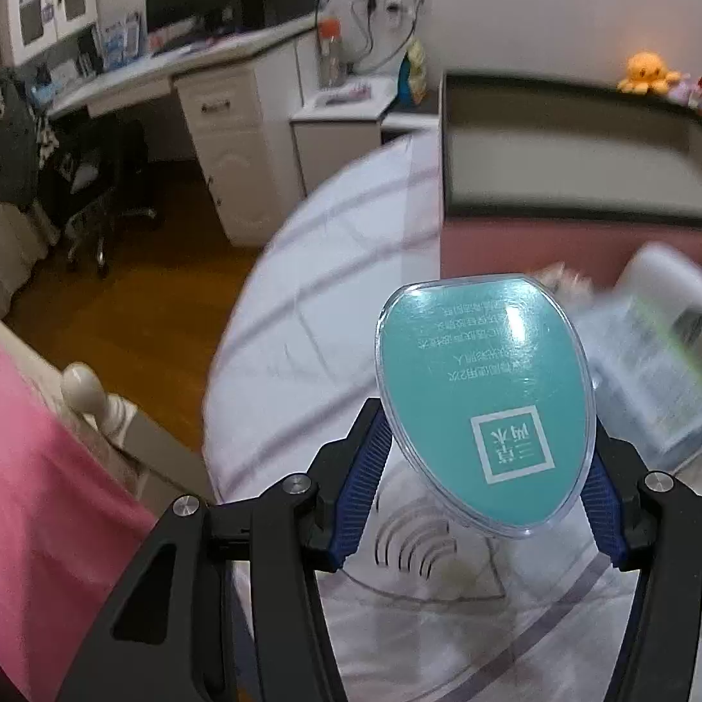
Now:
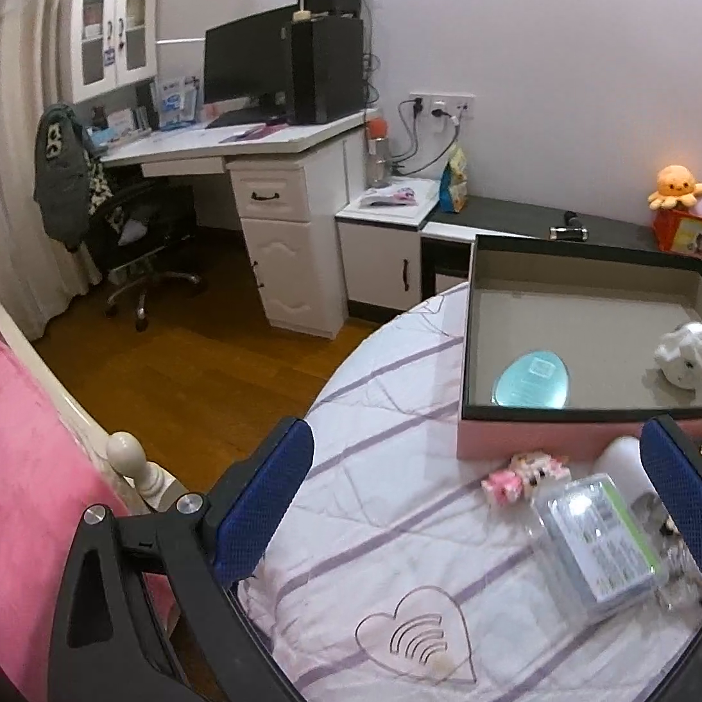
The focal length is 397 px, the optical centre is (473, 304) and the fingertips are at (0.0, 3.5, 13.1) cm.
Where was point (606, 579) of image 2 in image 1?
[667, 415]
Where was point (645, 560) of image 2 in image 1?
out of view
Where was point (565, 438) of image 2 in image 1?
[576, 250]
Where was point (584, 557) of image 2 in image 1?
[633, 388]
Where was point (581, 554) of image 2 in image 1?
[629, 384]
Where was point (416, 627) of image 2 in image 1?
[410, 521]
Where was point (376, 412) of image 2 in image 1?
[337, 249]
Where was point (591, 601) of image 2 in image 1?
[654, 449]
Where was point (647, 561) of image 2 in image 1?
out of view
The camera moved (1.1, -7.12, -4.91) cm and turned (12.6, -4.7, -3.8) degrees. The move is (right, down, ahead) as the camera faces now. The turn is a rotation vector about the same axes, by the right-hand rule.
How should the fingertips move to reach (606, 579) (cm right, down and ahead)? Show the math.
Match in image 1: (667, 415)
Lens distortion: too large to triangulate
Depth ≈ 17.0 cm
Right of the camera ≈ 7.3 cm
Down from the camera ≈ 15.1 cm
From the fingertips = (right, down, depth) − fingertips = (7.3, 15.1, 17.0) − (0.0, 3.5, 13.1) = (7.3, 11.6, 3.9) cm
Between the fingers? no
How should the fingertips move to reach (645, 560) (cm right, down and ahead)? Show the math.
Match in image 1: out of view, so can't triangulate
Depth ≈ 17.8 cm
Right of the camera ≈ 10.0 cm
Down from the camera ≈ 14.8 cm
From the fingertips = (right, down, depth) − fingertips = (10.0, 14.8, 17.8) − (0.0, 3.5, 13.1) = (10.0, 11.3, 4.7) cm
Between the fingers? no
